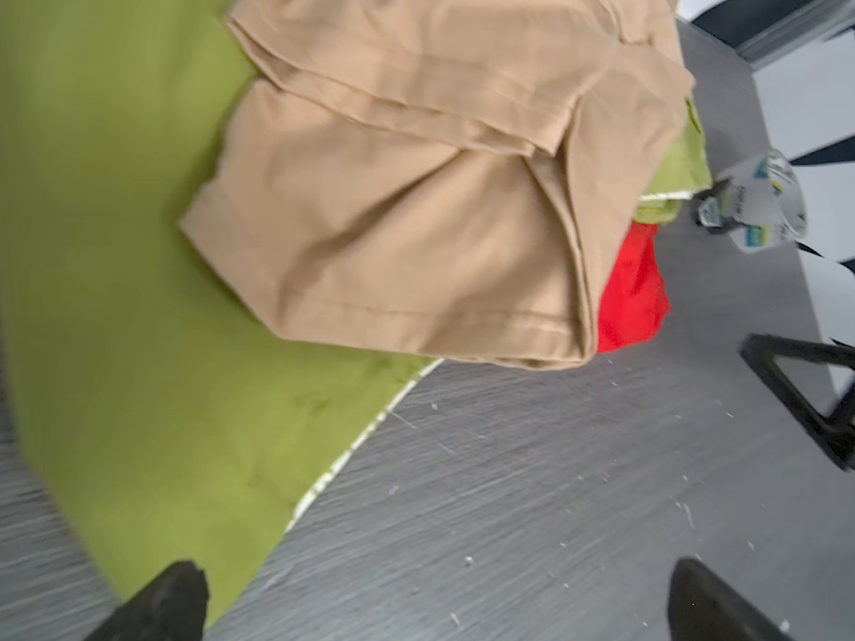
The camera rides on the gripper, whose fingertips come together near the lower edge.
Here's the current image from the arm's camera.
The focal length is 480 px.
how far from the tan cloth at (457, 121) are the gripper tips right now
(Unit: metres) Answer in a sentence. The tan cloth at (457, 121) lies roughly 0.159 m from the fingertips.
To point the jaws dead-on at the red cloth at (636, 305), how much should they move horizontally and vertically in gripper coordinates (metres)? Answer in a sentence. In gripper coordinates, pointing the fingers straight at the red cloth at (636, 305) calls for a shift of 0.142 m right and 0.050 m down.
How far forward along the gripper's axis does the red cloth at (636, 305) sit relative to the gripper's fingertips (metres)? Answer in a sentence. To be level with the red cloth at (636, 305), the gripper must still advance 0.229 m.
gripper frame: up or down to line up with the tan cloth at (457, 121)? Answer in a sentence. In gripper coordinates, pointing straight at the tan cloth at (457, 121) requires the gripper to move up.
